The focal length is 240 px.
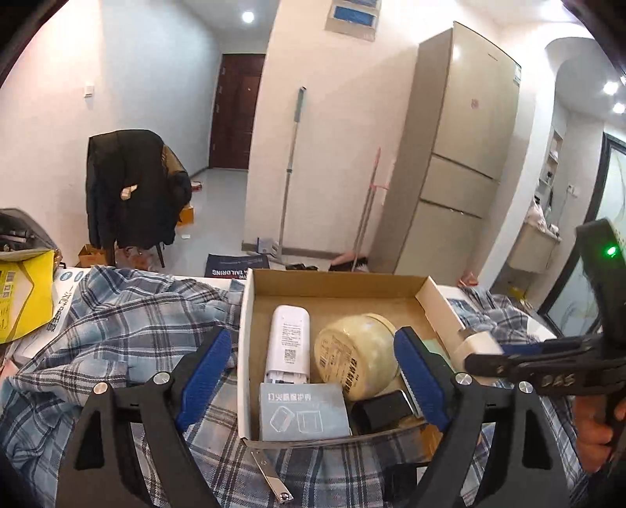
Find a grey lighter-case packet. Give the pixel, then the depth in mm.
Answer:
(303, 406), 151 mm

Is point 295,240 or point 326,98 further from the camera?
point 295,240

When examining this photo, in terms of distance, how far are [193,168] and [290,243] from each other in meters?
2.544

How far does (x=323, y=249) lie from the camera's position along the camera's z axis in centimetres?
176.9

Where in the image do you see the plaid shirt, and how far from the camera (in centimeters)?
(117, 332), 17.0 centimeters

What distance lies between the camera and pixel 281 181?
1486 mm

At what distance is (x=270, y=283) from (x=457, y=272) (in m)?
1.491

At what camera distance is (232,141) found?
355.4 centimetres

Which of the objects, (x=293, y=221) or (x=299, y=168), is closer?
(x=299, y=168)

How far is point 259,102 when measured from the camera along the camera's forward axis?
120.9 centimetres

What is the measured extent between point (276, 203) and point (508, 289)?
8.194 feet

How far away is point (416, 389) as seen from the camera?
0.260 ft

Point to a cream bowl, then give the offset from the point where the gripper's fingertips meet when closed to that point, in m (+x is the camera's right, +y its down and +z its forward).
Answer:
(352, 353), offset (0.029, 0.031, 0.035)

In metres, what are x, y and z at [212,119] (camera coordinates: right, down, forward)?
(-1.718, -2.475, 3.317)

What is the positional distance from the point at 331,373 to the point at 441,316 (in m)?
0.173

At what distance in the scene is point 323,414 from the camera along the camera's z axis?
0.150 m

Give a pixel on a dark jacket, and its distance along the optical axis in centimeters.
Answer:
(129, 187), 91.4 centimeters

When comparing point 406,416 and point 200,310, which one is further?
point 200,310

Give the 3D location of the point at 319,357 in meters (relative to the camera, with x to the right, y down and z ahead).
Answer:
(0.006, 0.083, 0.203)

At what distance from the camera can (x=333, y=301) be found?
29.7 cm

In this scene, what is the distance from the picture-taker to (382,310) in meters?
0.299

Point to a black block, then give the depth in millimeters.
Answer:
(381, 410), 159 millimeters
